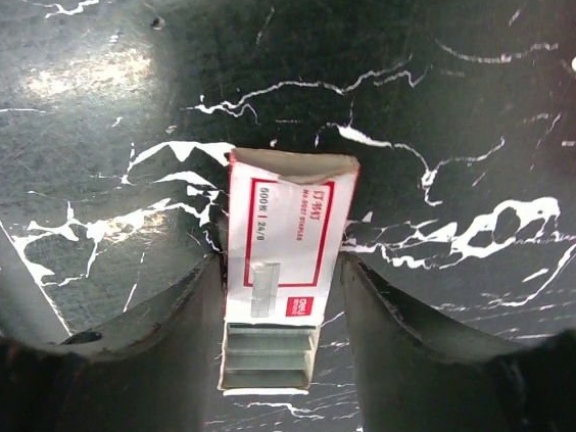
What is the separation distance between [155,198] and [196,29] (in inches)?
2.21

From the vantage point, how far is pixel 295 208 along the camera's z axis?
0.126 m

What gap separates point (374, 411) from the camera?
0.092 m

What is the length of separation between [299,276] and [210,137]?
5.7cm

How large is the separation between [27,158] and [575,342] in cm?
14.1

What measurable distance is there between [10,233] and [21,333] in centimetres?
7.0

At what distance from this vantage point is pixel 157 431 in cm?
7.2

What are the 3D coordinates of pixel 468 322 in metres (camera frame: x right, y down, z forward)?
(0.084, 0.050, 0.187)

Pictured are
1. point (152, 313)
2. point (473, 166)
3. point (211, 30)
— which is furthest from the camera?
point (473, 166)

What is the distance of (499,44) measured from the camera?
11.9 cm

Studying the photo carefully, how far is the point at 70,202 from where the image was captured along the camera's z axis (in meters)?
0.132

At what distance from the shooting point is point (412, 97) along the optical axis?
0.412 ft

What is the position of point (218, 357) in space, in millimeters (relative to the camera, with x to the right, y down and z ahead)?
(-31, 63, 178)

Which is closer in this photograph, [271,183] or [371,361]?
[371,361]

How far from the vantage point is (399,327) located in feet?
0.259

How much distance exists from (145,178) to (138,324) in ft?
0.202

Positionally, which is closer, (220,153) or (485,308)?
(220,153)

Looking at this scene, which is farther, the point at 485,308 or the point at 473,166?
the point at 485,308

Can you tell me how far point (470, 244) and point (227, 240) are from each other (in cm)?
9.8

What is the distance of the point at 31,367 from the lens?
4.1cm

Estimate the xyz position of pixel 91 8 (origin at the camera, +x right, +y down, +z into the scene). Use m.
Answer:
(-0.052, -0.054, 0.103)

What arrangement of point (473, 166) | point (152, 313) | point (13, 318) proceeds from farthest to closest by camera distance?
1. point (13, 318)
2. point (473, 166)
3. point (152, 313)

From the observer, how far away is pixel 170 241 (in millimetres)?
145
